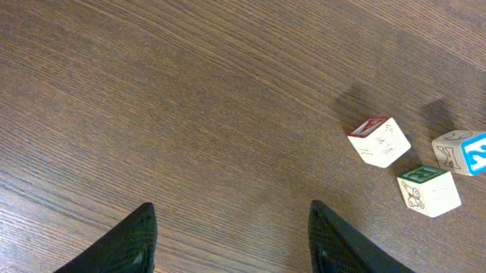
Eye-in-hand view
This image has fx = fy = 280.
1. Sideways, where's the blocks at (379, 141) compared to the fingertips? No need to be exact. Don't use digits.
Right: twelve centimetres
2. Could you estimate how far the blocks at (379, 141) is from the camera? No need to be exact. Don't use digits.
Twenty-three centimetres
